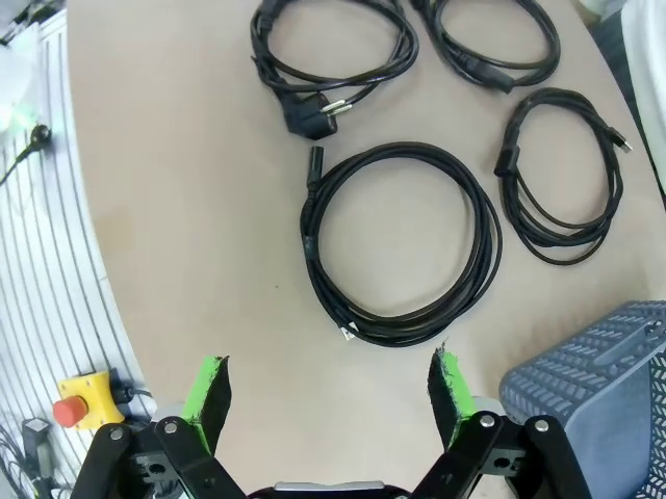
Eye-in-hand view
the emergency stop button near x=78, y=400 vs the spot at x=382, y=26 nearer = spot at x=382, y=26
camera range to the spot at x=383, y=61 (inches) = 12.5
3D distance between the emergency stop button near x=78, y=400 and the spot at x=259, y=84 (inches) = 16.9
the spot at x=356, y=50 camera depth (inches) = 12.5
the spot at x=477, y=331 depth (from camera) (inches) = 12.3
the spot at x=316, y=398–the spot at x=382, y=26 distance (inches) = 14.0
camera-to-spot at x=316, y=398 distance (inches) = 12.2
